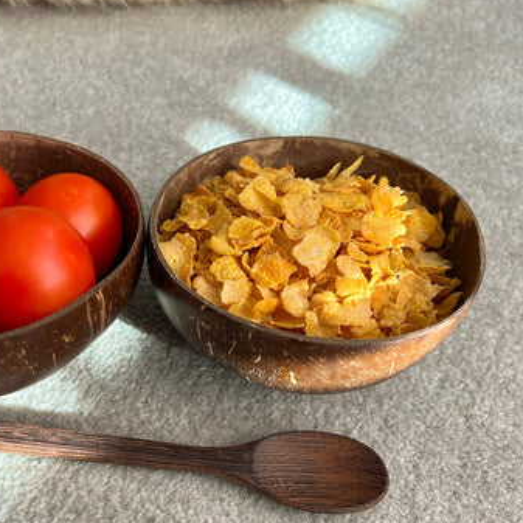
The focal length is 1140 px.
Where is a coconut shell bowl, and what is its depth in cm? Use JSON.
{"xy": [300, 348], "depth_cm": 41.7}
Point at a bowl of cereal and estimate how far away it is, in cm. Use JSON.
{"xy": [312, 261], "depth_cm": 45.1}
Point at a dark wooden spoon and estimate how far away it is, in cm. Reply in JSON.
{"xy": [245, 466], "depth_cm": 44.0}
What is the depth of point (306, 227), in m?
0.465
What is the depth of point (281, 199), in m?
0.472
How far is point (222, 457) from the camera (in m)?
0.442
